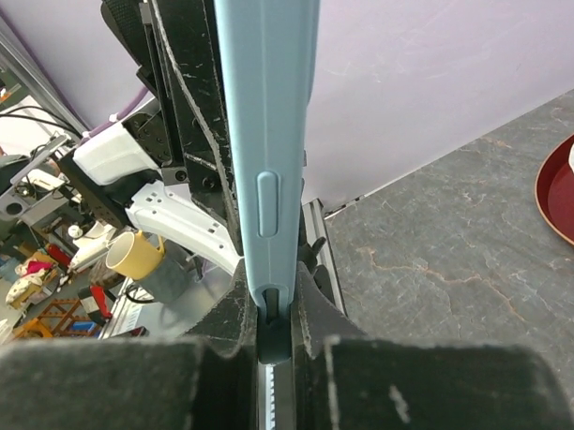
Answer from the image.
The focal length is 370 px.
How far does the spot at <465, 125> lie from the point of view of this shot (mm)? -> 706
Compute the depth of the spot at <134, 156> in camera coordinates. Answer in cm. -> 38.7
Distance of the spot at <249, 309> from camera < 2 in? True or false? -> false
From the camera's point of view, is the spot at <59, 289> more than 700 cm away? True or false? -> false
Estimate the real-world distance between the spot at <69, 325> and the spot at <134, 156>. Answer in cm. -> 265.4
